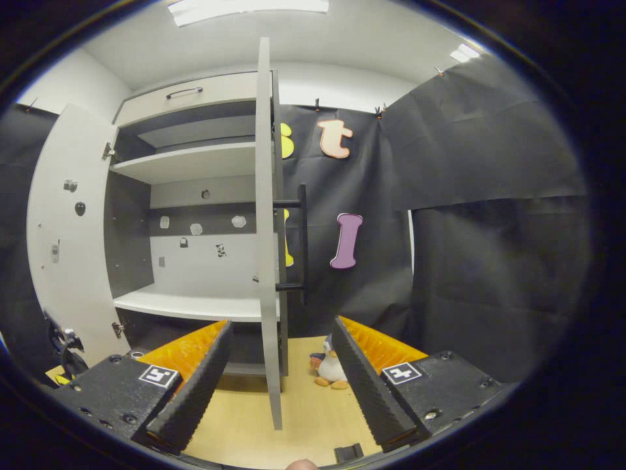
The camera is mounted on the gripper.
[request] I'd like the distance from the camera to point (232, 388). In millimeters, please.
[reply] Close to 501 mm.
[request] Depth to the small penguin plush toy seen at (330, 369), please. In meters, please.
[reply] I'd estimate 0.554 m.
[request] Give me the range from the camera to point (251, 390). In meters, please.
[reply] I'd say 0.505 m.
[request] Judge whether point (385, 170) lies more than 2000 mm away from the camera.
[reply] no
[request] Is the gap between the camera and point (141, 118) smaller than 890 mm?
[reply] yes
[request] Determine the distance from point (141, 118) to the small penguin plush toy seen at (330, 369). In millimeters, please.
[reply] Roughly 1080 mm.
